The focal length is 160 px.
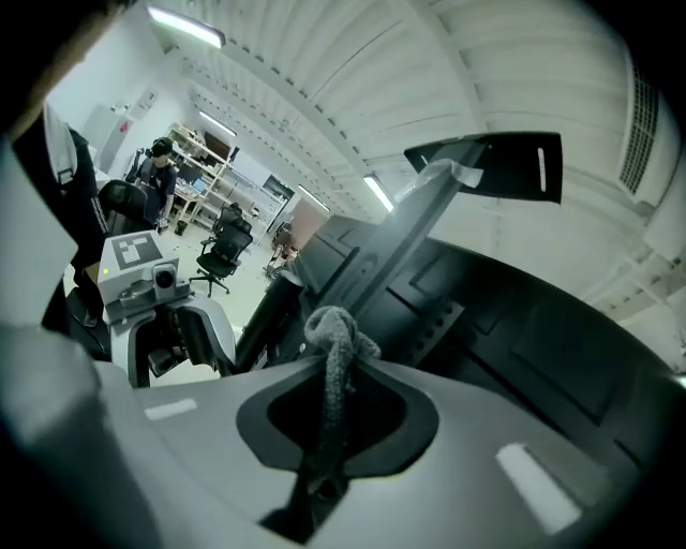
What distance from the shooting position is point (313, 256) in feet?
1.853

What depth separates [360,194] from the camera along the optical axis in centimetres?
333.0

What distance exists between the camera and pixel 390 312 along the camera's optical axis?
0.234 m

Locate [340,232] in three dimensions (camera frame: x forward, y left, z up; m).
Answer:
(0.538, 0.013, 0.145)

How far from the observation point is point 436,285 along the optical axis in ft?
0.701

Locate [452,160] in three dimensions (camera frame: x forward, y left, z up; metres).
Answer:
(0.144, -0.127, 0.134)

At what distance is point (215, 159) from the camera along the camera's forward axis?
314.0 cm

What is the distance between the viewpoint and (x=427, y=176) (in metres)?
0.166

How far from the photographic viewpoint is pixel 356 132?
1619 millimetres

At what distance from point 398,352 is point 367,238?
296 mm

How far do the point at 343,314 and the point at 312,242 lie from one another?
59.5cm

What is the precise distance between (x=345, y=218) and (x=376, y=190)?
1.522m

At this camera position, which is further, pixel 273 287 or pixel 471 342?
pixel 273 287

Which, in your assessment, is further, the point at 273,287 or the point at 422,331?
the point at 273,287

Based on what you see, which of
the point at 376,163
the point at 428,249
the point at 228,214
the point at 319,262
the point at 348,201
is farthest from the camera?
the point at 348,201

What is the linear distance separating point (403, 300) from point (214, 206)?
5.364 metres

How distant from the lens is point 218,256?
2320 millimetres
